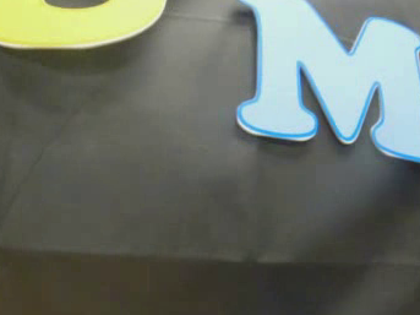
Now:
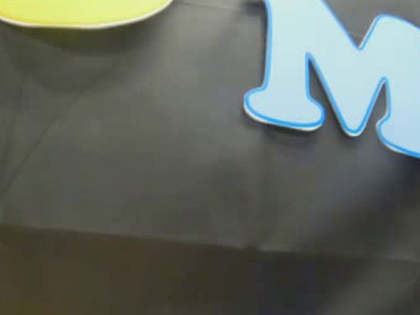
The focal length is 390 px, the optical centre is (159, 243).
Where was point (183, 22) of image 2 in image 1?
[173, 36]
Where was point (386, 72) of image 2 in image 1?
[378, 77]
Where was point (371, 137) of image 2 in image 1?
[366, 143]
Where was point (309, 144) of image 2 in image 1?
[303, 153]
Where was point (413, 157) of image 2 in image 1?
[408, 161]
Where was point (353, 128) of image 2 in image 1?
[347, 135]
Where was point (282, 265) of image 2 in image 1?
[281, 275]
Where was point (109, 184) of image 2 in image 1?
[107, 203]
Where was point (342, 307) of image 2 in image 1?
[344, 313]
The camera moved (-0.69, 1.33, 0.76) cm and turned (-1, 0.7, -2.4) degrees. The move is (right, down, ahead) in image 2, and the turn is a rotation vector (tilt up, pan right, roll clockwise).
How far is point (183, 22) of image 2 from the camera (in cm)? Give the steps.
Match in image 1: (173, 36)
Lens distortion: too large to triangulate
Estimated depth: about 47.3 cm
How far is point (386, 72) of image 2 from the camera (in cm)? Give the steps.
Match in image 1: (378, 77)
Lens distortion: too large to triangulate
Estimated depth: about 50.6 cm
